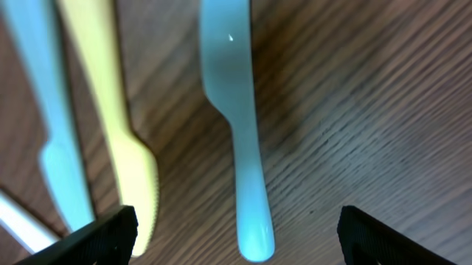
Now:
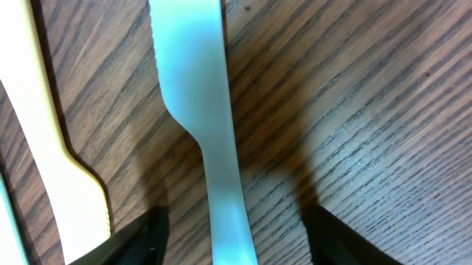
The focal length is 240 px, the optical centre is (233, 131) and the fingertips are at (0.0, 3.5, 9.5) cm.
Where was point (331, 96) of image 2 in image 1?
[325, 89]
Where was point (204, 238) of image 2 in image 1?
[229, 197]
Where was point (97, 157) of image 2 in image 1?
[152, 134]
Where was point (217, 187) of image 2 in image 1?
[242, 156]
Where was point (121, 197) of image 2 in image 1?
[167, 165]
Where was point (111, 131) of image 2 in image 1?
[164, 114]
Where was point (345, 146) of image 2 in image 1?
[336, 123]
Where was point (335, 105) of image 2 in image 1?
[329, 94]
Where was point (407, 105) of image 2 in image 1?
[380, 93]
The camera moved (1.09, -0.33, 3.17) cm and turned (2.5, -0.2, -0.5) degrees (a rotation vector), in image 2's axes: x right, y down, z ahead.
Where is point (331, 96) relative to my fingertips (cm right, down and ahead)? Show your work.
Match in image 1: (325, 89)
Lens distortion: small
With the camera's turn undone = (325, 89) rotated by (-2.5, 0.2, 0.5) degrees = (326, 100)
Shift in x = 326 - 331 = -5 px, too small to triangulate
Depth by eye ≈ 7.8 cm
Right of the camera = (x - centre x) · depth / focal length = (331 - 233) · 7.8 / 240 = 3.2 cm
Down from the camera = (y - centre y) · depth / focal length = (96 - 131) · 7.8 / 240 = -1.1 cm
From the fingertips = (right, down, depth) - fingertips = (3.2, -1.1, 7.8) - (0.0, 3.5, 9.5) = (3.2, -4.6, -1.7) cm
If I closed now, would that point be between the fingertips? no
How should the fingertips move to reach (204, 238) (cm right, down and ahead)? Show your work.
Match in image 1: (229, 197)
Lens distortion: small
With the camera's turn undone = (229, 197) rotated by (-2.5, 0.2, 0.5) degrees = (229, 208)
Shift in y = 208 - 238 = -30 px
Pixels from centre = 208 - 131 = 77 px
Depth = (focal length · move down - pixels from centre · move ahead) / shift = (240 · (-0.33) - 77 · 3.17) / (-30) = (-79.2 - 244.09) / (-30) = -323.29 / (-30) = 10.8 cm
Right of the camera = (x - centre x) · depth / focal length = (204 - 233) · 10.8 / 240 = -1.3 cm
Down from the camera = (y - centre y) · depth / focal length = (238 - 131) · 10.8 / 240 = 4.8 cm
From the fingertips = (right, down, depth) - fingertips = (-1.3, 4.8, 10.8) - (0.0, 3.5, 9.5) = (-1.3, 1.3, 1.3) cm
If I closed now, would that point be between the fingertips? no
